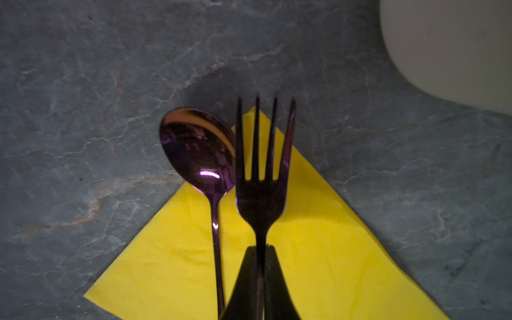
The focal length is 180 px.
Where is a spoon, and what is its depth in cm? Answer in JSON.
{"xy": [196, 137], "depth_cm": 7.9}
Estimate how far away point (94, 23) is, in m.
0.089
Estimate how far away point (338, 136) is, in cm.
9.6
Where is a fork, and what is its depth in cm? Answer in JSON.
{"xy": [260, 211], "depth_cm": 8.1}
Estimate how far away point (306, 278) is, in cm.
12.5
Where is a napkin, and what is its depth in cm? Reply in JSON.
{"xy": [345, 280], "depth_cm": 12.2}
